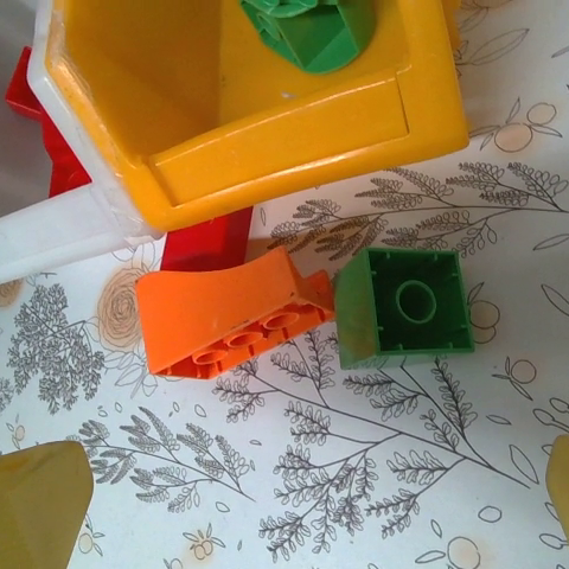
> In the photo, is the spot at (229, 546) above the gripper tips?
No.
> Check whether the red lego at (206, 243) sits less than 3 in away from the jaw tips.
No.
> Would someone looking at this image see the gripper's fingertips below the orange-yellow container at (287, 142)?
Yes.
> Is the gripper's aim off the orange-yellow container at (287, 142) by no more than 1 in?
No.
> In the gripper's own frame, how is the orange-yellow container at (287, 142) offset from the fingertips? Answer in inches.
0.4 in left, then 2.0 in up, then 3.3 in forward.
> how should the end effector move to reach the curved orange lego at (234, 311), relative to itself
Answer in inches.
1.0 in left, then 0.0 in up, then 2.5 in forward.
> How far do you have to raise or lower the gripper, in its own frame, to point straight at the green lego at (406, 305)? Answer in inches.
0.3 in up.
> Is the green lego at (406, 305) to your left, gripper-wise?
No.
